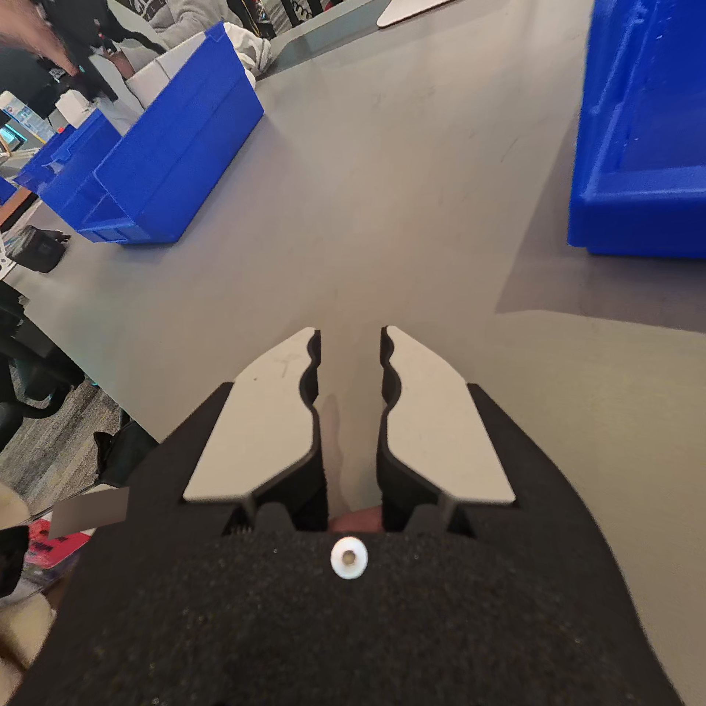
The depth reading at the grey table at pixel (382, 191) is 25 cm.
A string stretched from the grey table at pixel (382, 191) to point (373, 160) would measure 5 cm.
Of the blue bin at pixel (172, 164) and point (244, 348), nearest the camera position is point (244, 348).
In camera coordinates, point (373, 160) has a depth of 28 cm.
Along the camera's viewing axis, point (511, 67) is 25 cm out.
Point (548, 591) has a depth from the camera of 5 cm.
